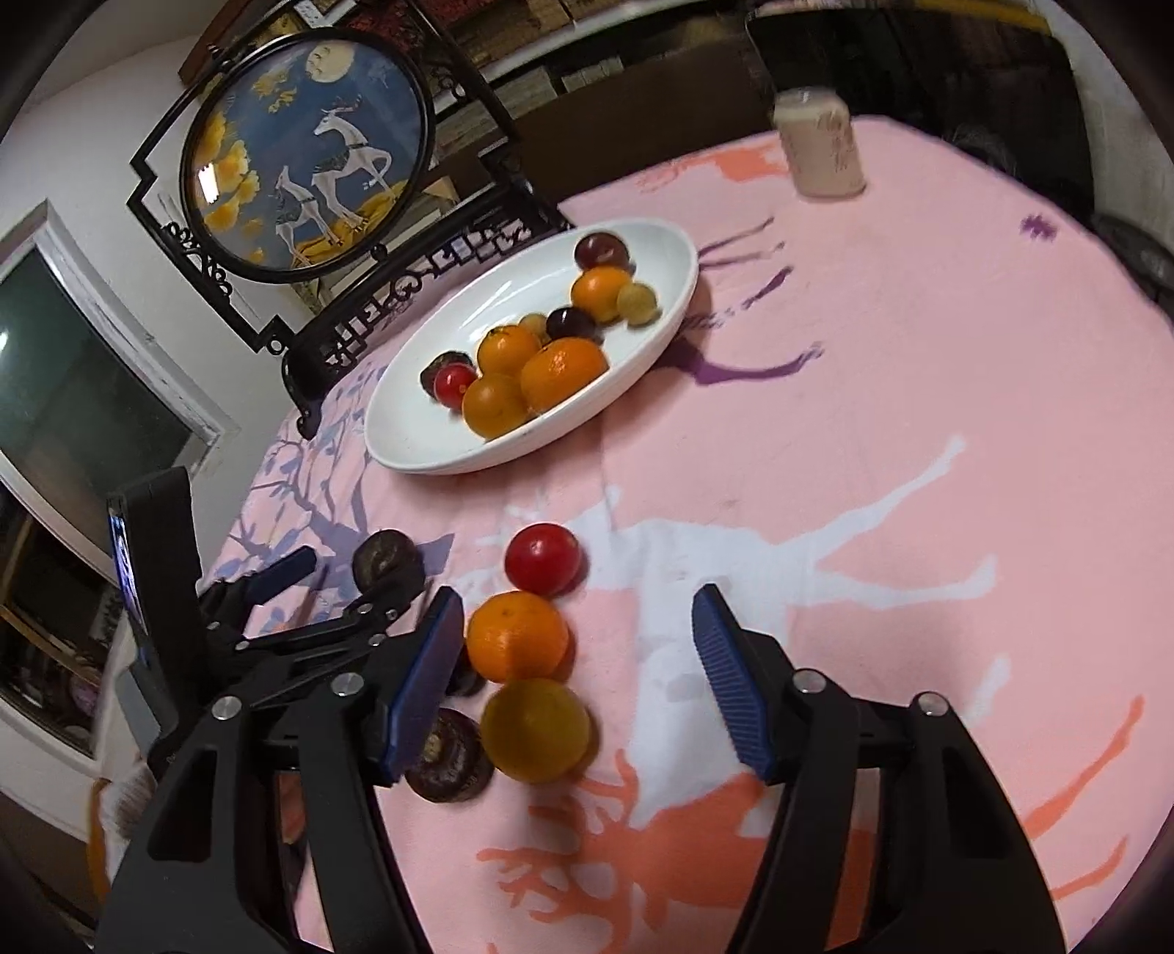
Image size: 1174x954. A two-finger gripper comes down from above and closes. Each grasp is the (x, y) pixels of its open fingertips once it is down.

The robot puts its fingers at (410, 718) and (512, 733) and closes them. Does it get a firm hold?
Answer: No

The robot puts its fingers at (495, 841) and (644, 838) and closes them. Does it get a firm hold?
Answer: No

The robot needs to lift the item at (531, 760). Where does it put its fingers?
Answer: [[533, 812], [567, 660]]

